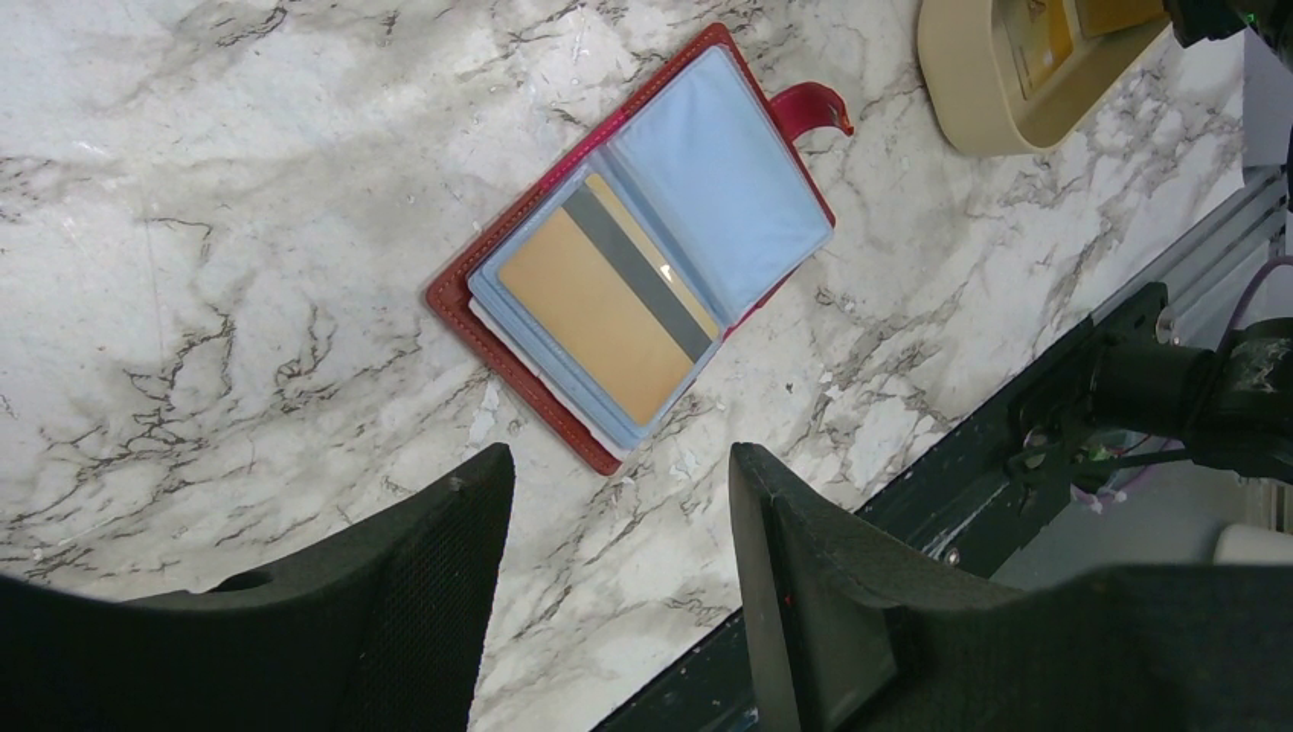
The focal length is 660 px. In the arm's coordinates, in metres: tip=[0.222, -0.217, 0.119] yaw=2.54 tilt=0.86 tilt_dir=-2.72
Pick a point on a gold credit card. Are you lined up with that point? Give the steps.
Gold credit card: pixel (590, 278)
Going straight down, the gripper lands at: (474, 382)
Offset right in the picture ~ 0.041 m
Offset up in the picture ~ 0.036 m
Picture right, in the arm's axes = (cos(yaw), sin(yaw)) = (cos(2.54), sin(2.54)) = (-0.824, 0.566)
Picture up, in the arm's axes = (-sin(yaw), cos(yaw)) = (-0.566, -0.824)
Move = offset right * picture right + offset up * picture up = 0.041 * (-0.824, 0.566) + 0.036 * (-0.566, -0.824) = (-0.054, -0.006) m
Goal = tip + move = (0.222, -0.217) + (-0.054, -0.006) = (0.168, -0.223) m
Length of the move = sqrt((-0.054)**2 + (-0.006)**2) = 0.054 m
Lined up (within 0.02 m)? 0.054 >= 0.02, so no
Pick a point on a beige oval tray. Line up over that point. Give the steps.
Beige oval tray: pixel (999, 122)
Going straight down, the gripper lands at: (474, 382)
Offset right in the picture ~ 0.245 m
Offset up in the picture ~ 0.109 m
Picture right, in the arm's axes = (cos(yaw), sin(yaw)) = (cos(2.54), sin(2.54)) = (-0.824, 0.566)
Picture up, in the arm's axes = (-sin(yaw), cos(yaw)) = (-0.566, -0.824)
Move = offset right * picture right + offset up * picture up = 0.245 * (-0.824, 0.566) + 0.109 * (-0.566, -0.824) = (-0.264, 0.049) m
Goal = tip + move = (0.222, -0.217) + (-0.264, 0.049) = (-0.042, -0.168) m
Length of the move = sqrt((-0.264)**2 + 0.049**2) = 0.269 m
Lined up already (within 0.02 m)? 0.269 >= 0.02, so no
